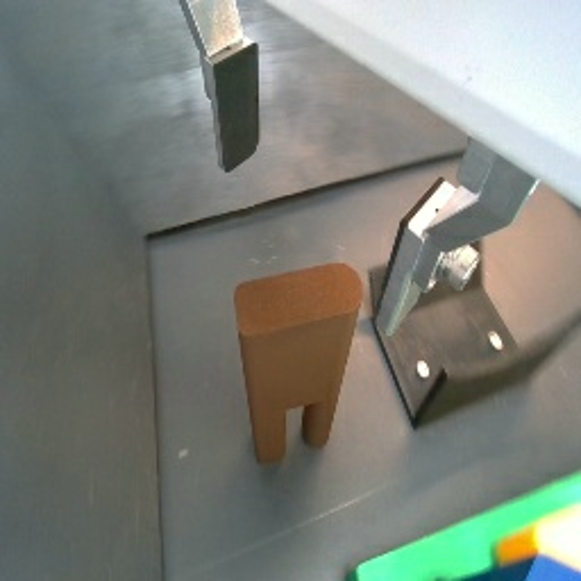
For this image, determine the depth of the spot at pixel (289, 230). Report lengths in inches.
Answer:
Maybe 15.7 inches.
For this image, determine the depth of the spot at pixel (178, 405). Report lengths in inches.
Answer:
Maybe 12.0 inches.
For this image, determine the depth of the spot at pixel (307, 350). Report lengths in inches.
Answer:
Maybe 7.2 inches.
